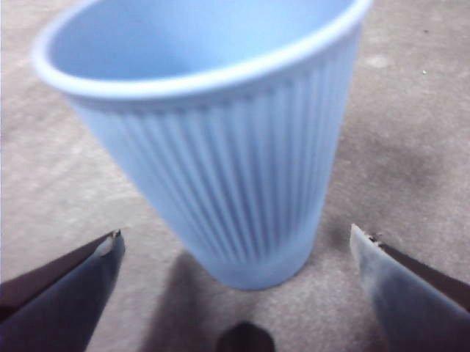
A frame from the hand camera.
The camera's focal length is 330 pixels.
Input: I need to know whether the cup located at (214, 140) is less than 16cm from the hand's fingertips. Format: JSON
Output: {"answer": true}
